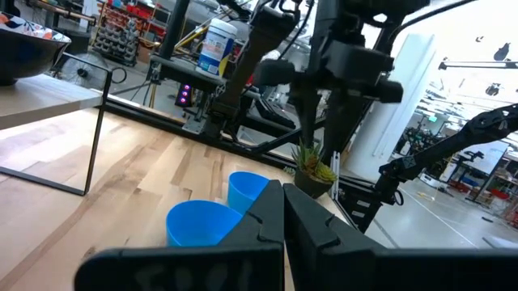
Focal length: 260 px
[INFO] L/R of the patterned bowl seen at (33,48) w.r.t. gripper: left
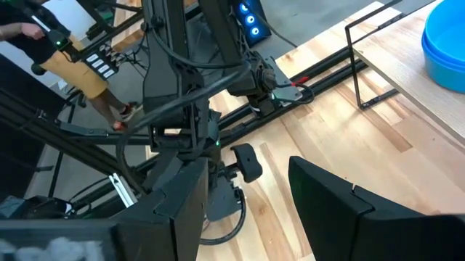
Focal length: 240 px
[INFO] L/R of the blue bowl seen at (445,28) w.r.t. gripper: right
